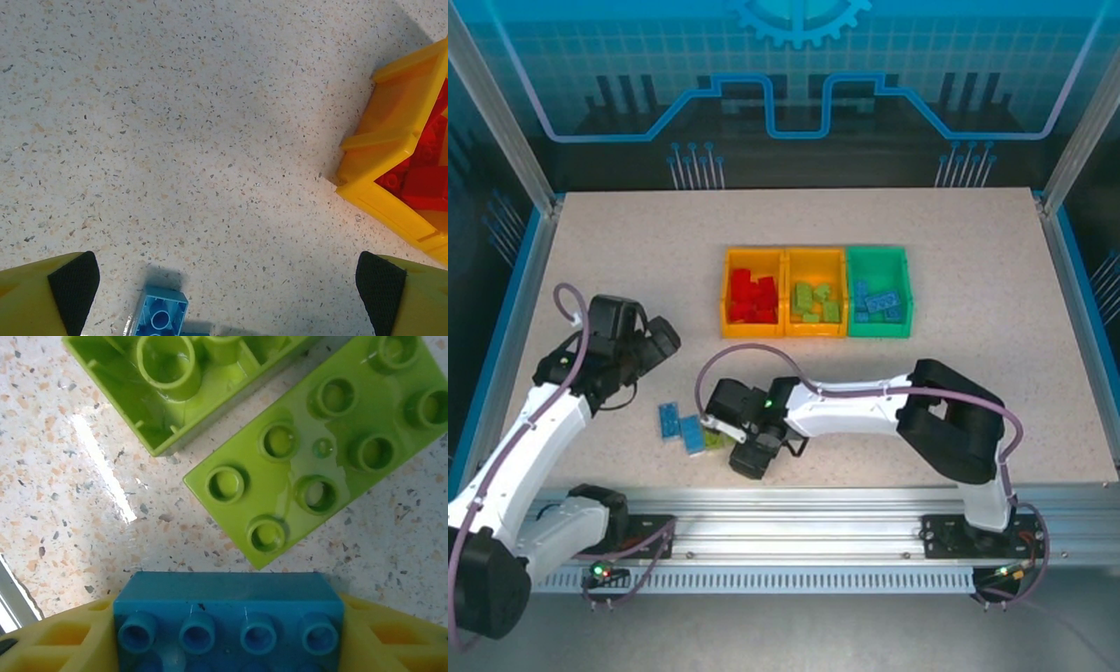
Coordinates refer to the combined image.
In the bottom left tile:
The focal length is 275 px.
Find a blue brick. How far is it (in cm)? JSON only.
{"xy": [227, 619], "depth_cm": 7.5}
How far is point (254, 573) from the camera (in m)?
0.09
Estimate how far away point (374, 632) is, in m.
0.07
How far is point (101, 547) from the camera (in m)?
0.09
